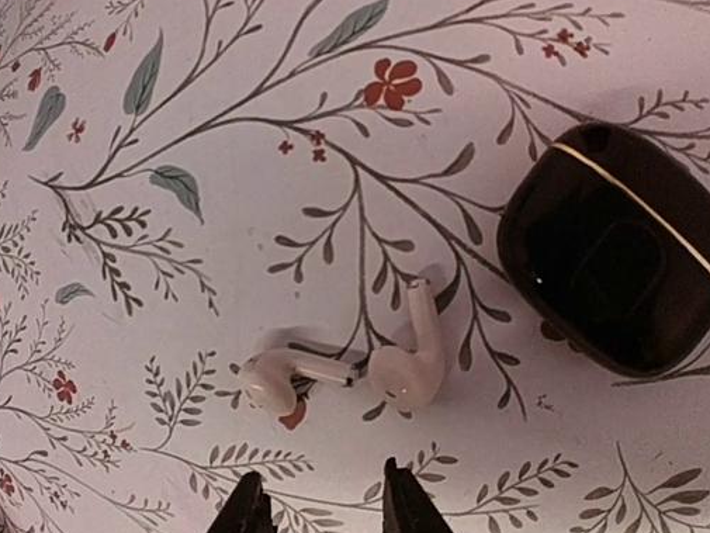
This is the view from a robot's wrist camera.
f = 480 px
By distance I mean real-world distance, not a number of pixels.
[INFO] point (183,310) → point (702,9) length: 7 inches
[INFO] point (556,176) → point (197,198) length: 4 inches
[INFO] point (639,72) → point (547,355) length: 3 inches
[INFO] point (702,9) z distance from camera: 4 inches
[INFO] depth of point (183,310): 6 inches
[INFO] nearer to lens (point (197,198) / point (547,355)): point (547,355)
[INFO] depth of point (639,72): 4 inches
[INFO] closest to lens, point (132,137) or point (556,176): point (556,176)
